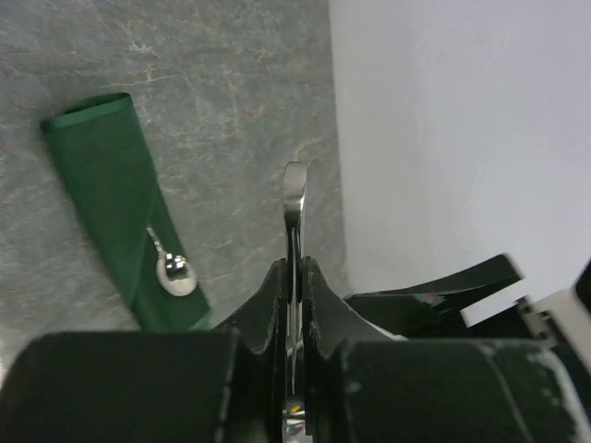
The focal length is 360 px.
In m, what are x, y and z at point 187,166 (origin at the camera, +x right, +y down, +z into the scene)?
(-0.133, -0.066, 0.425)

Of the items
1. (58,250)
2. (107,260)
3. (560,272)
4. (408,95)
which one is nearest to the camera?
(58,250)

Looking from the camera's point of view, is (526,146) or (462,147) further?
(462,147)

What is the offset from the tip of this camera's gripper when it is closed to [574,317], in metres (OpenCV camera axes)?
(0.175, 0.041, 0.077)

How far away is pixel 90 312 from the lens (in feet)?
1.067

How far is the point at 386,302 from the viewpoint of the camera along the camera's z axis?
0.250 meters

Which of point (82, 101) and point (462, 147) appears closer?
point (82, 101)

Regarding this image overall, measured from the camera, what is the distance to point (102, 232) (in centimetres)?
32.2

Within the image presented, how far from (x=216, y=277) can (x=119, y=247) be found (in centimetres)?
15.0

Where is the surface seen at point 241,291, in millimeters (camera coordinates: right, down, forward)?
(-82, 95, 503)

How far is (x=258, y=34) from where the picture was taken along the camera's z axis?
0.546 m

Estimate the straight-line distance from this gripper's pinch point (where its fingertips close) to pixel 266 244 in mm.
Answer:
408

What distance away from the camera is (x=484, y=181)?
0.681m

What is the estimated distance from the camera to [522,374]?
3.2cm

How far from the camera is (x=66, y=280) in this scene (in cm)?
31.0

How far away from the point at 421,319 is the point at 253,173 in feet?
1.123

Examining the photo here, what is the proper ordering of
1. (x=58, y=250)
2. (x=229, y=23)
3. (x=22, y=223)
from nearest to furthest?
(x=22, y=223), (x=58, y=250), (x=229, y=23)

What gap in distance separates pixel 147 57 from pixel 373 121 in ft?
1.651

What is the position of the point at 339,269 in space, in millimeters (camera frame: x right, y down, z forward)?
(82, 98, 770)

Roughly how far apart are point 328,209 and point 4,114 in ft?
1.776

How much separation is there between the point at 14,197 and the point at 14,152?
35mm

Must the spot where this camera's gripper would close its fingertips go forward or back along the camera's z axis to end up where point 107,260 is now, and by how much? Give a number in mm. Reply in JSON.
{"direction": "forward", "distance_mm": 180}

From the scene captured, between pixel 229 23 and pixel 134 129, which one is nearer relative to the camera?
pixel 134 129

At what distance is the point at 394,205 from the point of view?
770 millimetres

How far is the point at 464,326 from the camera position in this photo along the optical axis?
10.41 inches

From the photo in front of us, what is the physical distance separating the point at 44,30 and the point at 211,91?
0.625ft

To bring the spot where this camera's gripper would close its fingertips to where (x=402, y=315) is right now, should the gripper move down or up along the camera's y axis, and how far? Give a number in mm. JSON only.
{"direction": "down", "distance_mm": 47}
